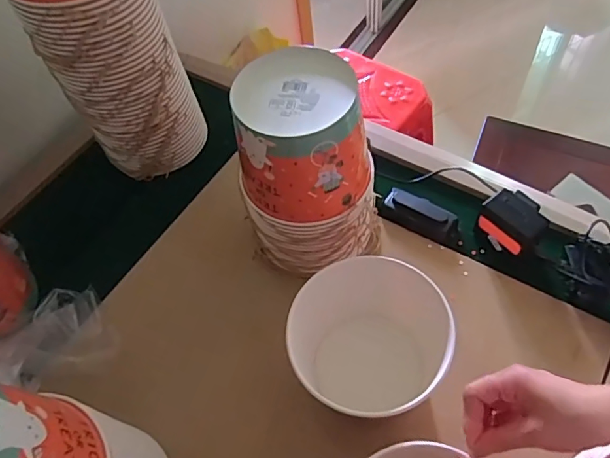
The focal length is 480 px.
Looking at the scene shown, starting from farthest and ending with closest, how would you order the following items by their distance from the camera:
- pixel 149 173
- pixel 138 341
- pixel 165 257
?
pixel 149 173, pixel 165 257, pixel 138 341

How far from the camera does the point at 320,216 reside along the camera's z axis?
1.814 feet

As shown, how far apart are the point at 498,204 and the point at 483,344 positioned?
179mm

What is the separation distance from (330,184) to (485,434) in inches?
10.93

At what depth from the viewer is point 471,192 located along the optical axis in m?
0.707

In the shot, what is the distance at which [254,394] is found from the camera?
0.600 m

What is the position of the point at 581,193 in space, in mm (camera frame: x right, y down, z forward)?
(623, -80, 1069)

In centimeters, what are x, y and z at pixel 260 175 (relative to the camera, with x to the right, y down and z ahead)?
(-4.7, -5.7, 51.9)

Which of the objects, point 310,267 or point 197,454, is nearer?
point 197,454

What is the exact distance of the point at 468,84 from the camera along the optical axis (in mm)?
2311

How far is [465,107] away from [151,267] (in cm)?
202.2

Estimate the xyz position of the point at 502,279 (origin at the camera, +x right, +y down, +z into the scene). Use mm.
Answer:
(260, 67, 628)

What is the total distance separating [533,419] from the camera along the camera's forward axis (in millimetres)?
366

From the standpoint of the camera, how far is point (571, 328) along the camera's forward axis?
0.578m

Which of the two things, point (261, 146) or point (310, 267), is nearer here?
point (261, 146)

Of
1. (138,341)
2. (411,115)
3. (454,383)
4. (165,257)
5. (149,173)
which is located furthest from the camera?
(411,115)

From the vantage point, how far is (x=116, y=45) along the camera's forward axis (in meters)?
0.600

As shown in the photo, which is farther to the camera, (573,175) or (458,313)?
(573,175)

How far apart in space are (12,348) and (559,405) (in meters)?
0.587

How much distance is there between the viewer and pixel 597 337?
22.55 inches

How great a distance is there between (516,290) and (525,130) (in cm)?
68.6

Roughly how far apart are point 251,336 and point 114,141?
0.361 meters

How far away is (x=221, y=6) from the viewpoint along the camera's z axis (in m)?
1.223
